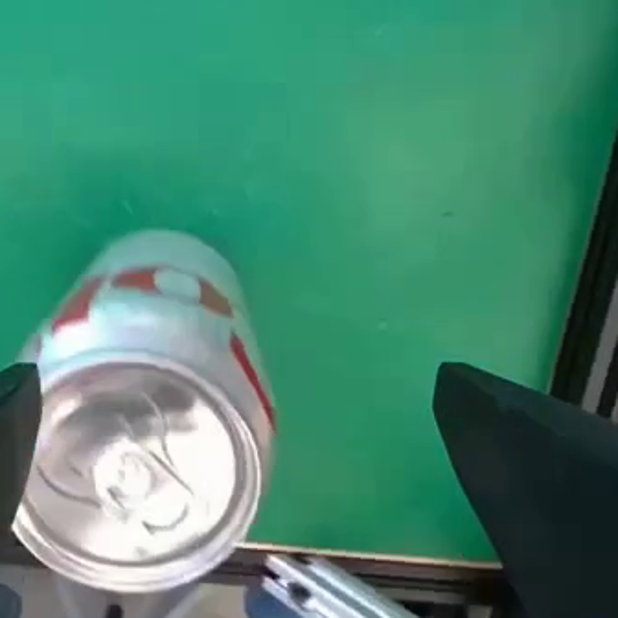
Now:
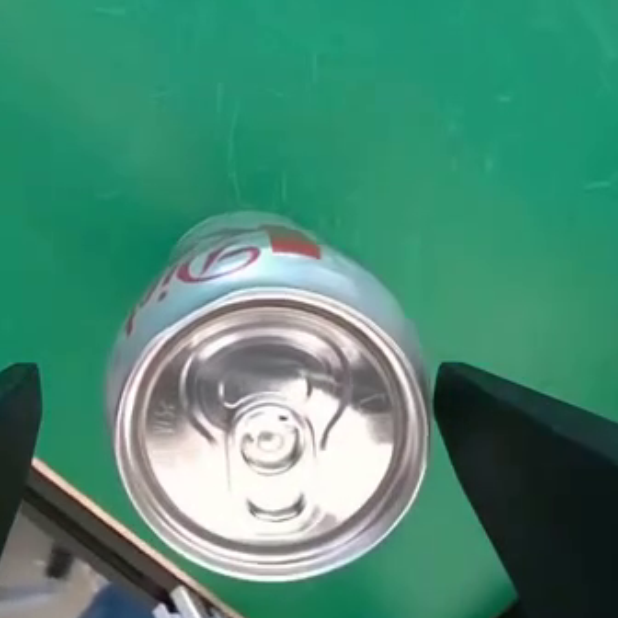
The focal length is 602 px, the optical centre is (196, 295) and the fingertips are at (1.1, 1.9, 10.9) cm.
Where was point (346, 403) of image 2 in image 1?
[166, 429]
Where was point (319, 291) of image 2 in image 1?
[123, 348]
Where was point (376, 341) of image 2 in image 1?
[180, 371]
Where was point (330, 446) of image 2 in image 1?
[177, 463]
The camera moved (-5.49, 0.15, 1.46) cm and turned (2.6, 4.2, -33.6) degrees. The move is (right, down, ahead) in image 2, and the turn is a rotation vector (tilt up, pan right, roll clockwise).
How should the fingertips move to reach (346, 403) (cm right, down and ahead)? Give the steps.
Match in image 1: (166, 429)
Lens distortion: small
Corrected for the turn = (166, 429) rotated by (-2.6, -4.2, 33.6) degrees = (45, 405)
Shift in x = 45 - 346 = -301 px
Pixels from centre = 45 - 196 = -151 px
Depth = (focal length × move right - pixels from centre × move ahead) / shift = (602 × (-5.49) - (-151) × 1.46) / (-301) = (-3304.98 - (-220.46)) / (-301) = -3084.52 / (-301) = 10.2 cm
Right of the camera = (x - centre x) × depth / focal length = (346 - 196) × 10.2 / 602 = 2.5 cm
Down from the camera = (y - centre y) × depth / focal length = (403 - 295) × 10.2 / 602 = 1.8 cm
Offset = (right, down, depth) - fingertips = (2.5, 1.8, 10.2) - (1.1, 1.9, 10.9) = (1.4, -0.1, -0.7) cm
Between the fingers? yes
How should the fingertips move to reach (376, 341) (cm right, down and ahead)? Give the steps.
Match in image 1: (180, 371)
Lens distortion: small
Corrected for the turn = (180, 371) rotated by (-2.6, -4.2, 33.6) degrees = (90, 363)
Shift in x = 90 - 376 = -286 px
Pixels from centre = 90 - 196 = -106 px
Depth = (focal length × move right - pixels from centre × move ahead) / shift = (602 × (-5.49) - (-106) × 1.46) / (-286) = (-3304.98 - (-154.76)) / (-286) = -3150.22 / (-286) = 11.0 cm
Right of the camera = (x - centre x) × depth / focal length = (376 - 196) × 11.0 / 602 = 3.3 cm
Down from the camera = (y - centre y) × depth / focal length = (341 - 295) × 11.0 / 602 = 0.8 cm
Offset = (right, down, depth) - fingertips = (3.3, 0.8, 11.0) - (1.1, 1.9, 10.9) = (2.2, -1.1, 0.1) cm
Between the fingers? maybe
